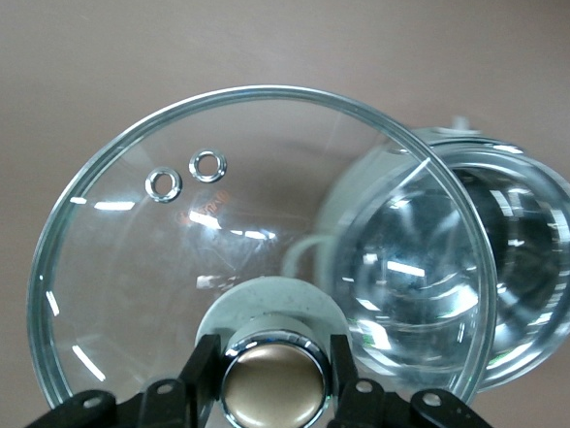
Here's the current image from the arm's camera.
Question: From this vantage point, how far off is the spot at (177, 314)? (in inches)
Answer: Roughly 8.7 in from the viewpoint.

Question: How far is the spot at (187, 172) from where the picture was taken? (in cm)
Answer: Its depth is about 22.9 cm.

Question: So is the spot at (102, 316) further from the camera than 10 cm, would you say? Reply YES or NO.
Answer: YES.

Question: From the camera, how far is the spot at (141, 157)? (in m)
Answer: Its depth is about 0.200 m.

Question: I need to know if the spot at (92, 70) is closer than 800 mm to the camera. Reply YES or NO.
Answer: YES.

